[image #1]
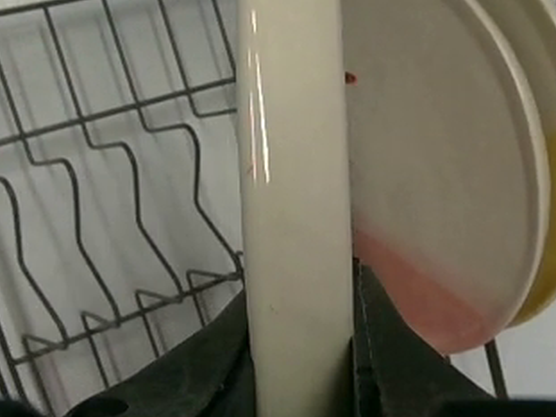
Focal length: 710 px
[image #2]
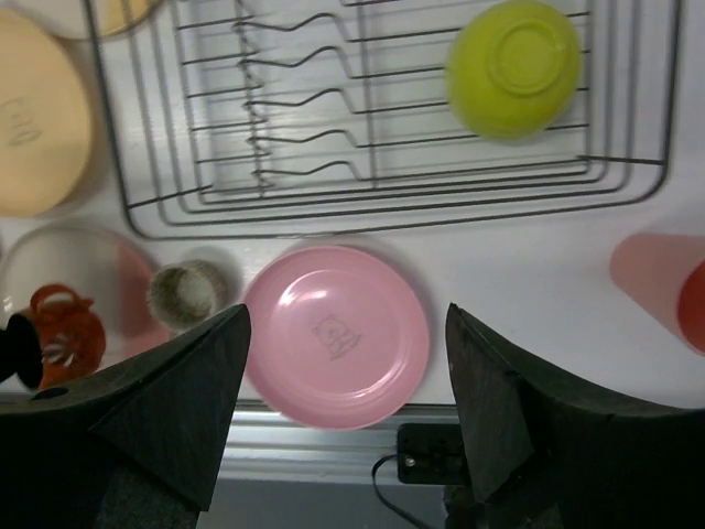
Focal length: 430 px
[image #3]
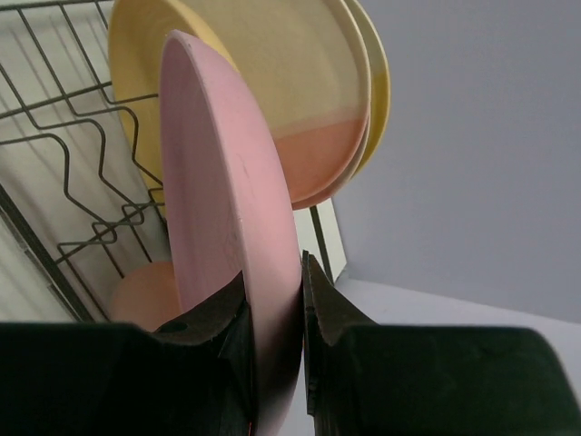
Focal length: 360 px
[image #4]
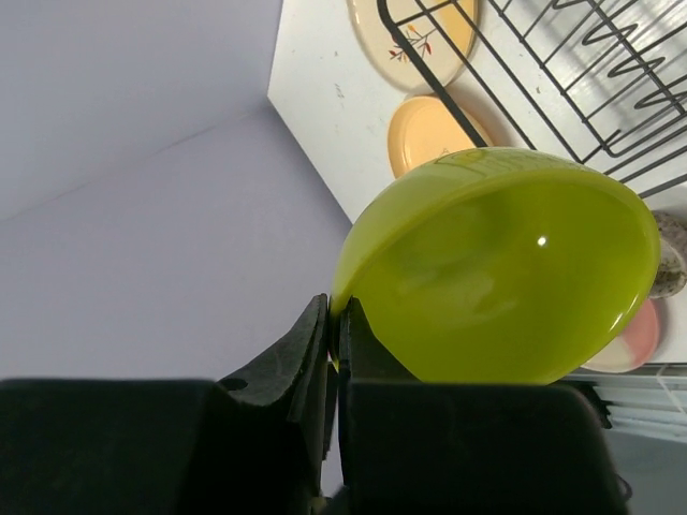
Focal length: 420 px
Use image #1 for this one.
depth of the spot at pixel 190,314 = 426mm
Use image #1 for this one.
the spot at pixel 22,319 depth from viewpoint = 395mm
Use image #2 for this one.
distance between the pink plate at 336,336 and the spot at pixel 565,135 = 297mm
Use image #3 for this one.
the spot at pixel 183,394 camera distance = 49mm
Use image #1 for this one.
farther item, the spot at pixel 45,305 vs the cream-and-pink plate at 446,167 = The spot at pixel 45,305
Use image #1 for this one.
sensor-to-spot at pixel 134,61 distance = 408mm
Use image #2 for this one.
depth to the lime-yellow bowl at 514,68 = 321mm
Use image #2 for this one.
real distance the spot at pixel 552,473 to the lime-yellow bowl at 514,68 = 322mm
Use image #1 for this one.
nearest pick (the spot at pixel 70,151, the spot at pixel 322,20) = The spot at pixel 322,20
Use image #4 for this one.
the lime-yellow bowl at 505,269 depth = 188mm
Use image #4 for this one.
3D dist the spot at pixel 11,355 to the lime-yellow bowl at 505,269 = 866mm
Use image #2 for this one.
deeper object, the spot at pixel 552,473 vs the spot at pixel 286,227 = The spot at pixel 286,227
